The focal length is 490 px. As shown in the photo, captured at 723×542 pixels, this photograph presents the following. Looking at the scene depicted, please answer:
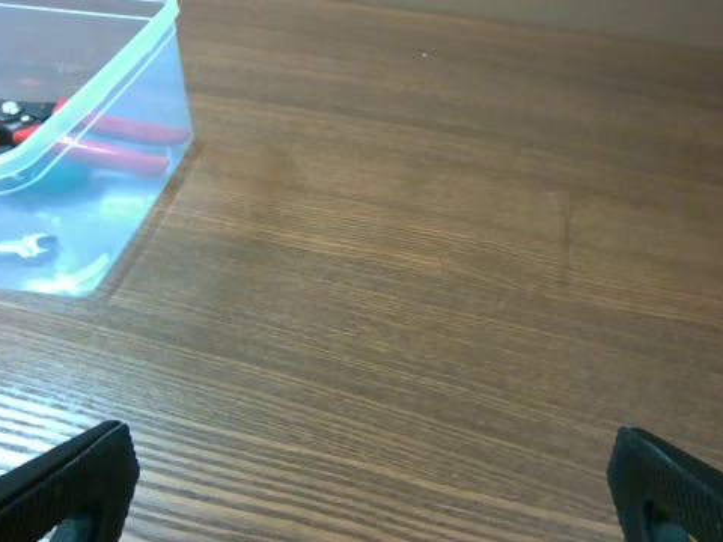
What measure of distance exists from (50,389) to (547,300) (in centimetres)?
26.2

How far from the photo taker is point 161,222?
0.314 meters

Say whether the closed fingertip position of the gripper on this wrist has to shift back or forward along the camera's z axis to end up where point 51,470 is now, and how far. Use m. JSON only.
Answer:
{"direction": "back", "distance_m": 0.022}

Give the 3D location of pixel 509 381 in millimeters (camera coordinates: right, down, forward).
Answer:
(74, 55, 243)

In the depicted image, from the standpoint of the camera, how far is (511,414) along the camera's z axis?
0.231 m

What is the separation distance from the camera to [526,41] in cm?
50.3

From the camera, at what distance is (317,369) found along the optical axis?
0.805 feet

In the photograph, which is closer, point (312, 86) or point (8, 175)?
point (8, 175)

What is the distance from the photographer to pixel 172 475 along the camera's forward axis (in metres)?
0.211

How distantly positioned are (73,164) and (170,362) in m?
0.112

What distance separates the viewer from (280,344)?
25.5 centimetres

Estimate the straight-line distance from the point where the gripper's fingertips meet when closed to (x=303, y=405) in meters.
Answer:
0.144

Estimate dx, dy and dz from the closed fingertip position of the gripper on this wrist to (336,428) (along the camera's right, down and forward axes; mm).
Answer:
(-13, 38, 130)

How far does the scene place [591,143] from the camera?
383 millimetres

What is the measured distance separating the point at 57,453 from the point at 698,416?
26.4cm

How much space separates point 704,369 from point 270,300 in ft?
0.765

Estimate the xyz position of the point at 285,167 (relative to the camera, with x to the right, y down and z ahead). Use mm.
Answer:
(-54, -74, 352)

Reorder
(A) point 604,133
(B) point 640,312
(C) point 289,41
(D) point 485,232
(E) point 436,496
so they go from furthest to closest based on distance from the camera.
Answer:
(C) point 289,41 → (A) point 604,133 → (D) point 485,232 → (B) point 640,312 → (E) point 436,496

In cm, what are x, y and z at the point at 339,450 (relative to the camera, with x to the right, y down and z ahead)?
(-1.0, 8.0, 21.8)

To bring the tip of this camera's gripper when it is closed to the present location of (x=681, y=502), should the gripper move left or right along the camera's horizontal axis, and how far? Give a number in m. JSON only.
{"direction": "right", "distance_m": 0.047}

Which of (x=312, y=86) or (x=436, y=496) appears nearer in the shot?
(x=436, y=496)

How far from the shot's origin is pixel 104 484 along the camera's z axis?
8.5 cm

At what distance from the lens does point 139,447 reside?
218 millimetres

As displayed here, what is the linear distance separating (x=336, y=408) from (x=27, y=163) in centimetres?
18.0

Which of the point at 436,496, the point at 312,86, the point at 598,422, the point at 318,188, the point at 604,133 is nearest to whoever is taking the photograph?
the point at 436,496

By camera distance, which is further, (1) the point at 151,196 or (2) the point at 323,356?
(1) the point at 151,196
